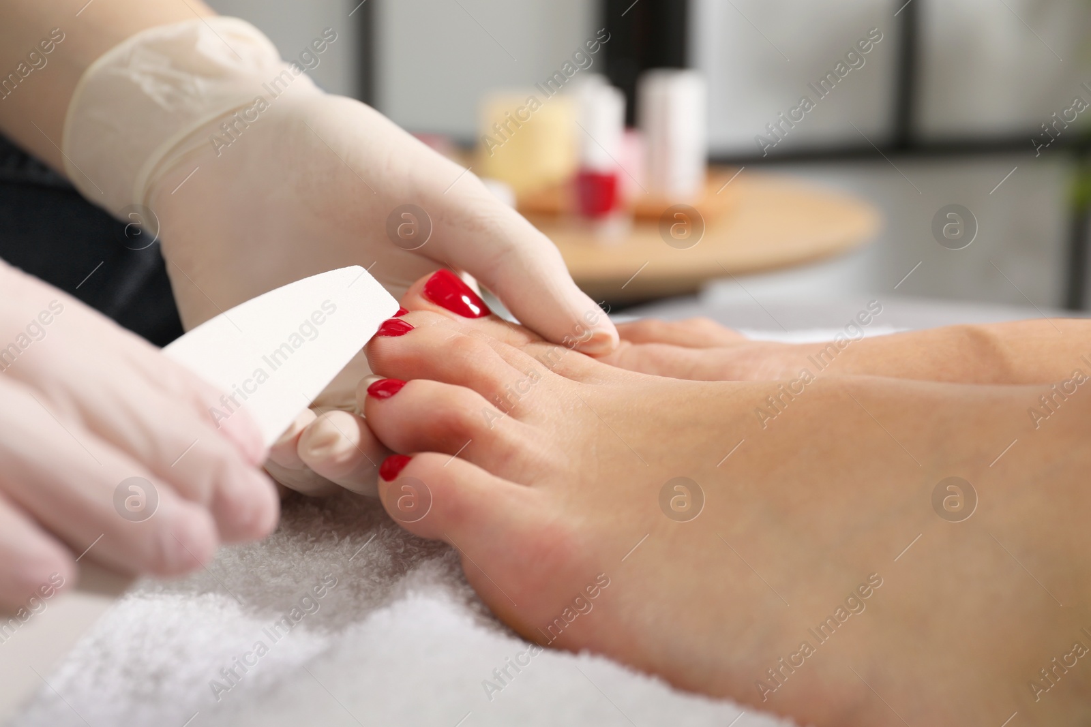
Would the white latex glove at pixel x=296, y=201 make it through a 2 inches-wide passage? Write 1 for yes and 0 for no.
0
How long is the white bottle at pixel x=674, y=132 in actual size? (in inches)
about 3.2 inches
Any idea how wide the white bottle at pixel x=674, y=132 is? (in inches)
about 1.5 inches
Could you estimate how far the white bottle at pixel x=674, y=132 is from the camera? (in inches)
about 29.0 inches
Any idea how wide the nail polish bottle at pixel x=599, y=148 is? (in inches)
about 1.0 inches
Where along the depth axis is the nail polish bottle at pixel x=599, y=148, counting from the camera? (in inches)
about 27.9 inches
Looking at this picture, how long is the nail polish bottle at pixel x=599, y=148? (in inches)
about 3.3 inches
